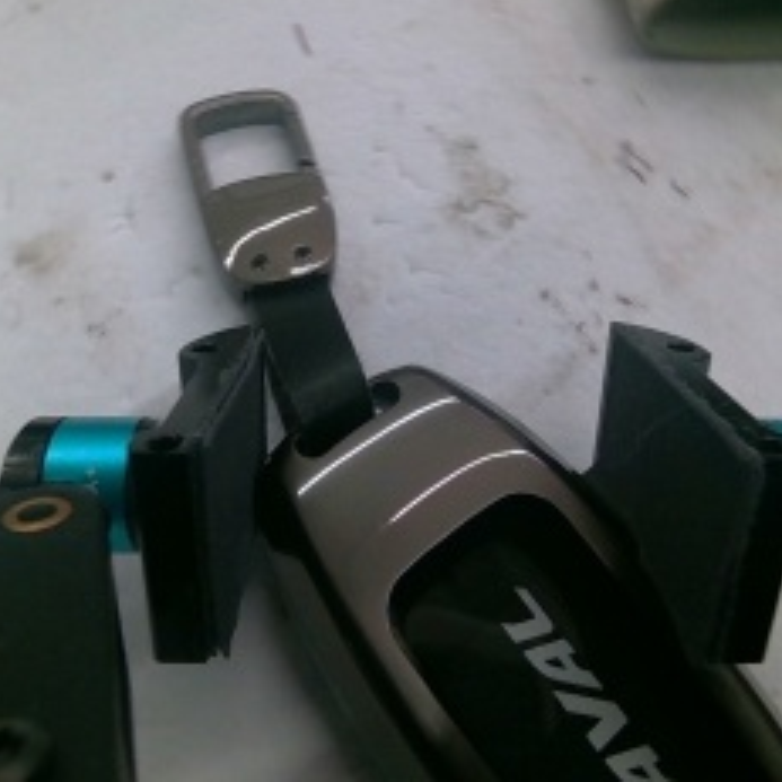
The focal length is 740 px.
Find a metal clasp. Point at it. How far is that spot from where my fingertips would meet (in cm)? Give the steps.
Where the fingertips would meet: at (432, 424), depth ≈ 11.4 cm
Metal clasp: at (265, 214), depth ≈ 11.2 cm
Forward = object depth - fingertip depth = 11.2 - 11.4 = -0.2 cm
Right of the fingertips ≈ -2.5 cm
Down from the fingertips ≈ -3.2 cm
Total distance = √(forward² + right² + down²) = √((-0.2)² + (-2.5)² + (-3.2)²) = 4.1 cm
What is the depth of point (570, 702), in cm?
7.7
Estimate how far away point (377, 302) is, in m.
0.12
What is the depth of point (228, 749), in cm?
9.4
